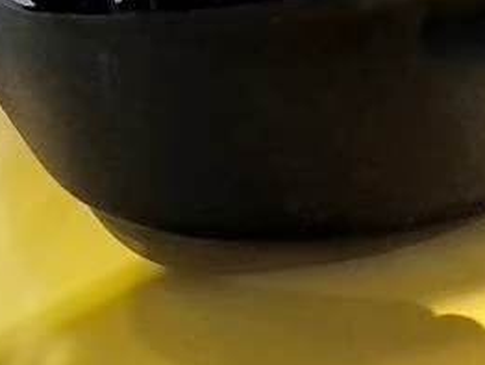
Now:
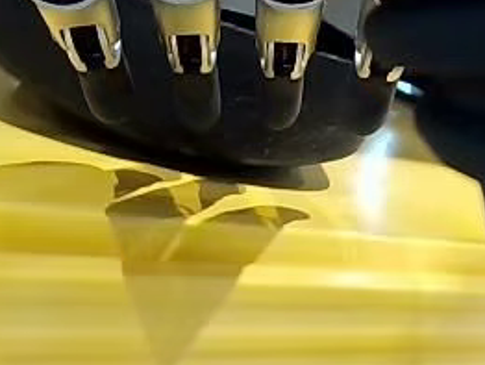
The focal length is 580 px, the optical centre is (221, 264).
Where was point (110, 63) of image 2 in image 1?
moved
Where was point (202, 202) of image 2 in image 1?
moved
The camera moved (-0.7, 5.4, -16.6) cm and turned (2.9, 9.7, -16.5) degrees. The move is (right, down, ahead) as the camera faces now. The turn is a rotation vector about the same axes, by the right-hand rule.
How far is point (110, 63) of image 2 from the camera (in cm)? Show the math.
In image 1: it moved, so can't triangulate
Estimated depth ≈ 14.1 cm
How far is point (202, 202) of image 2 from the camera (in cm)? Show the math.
In image 1: it moved, so can't triangulate
Estimated depth ≈ 13.8 cm
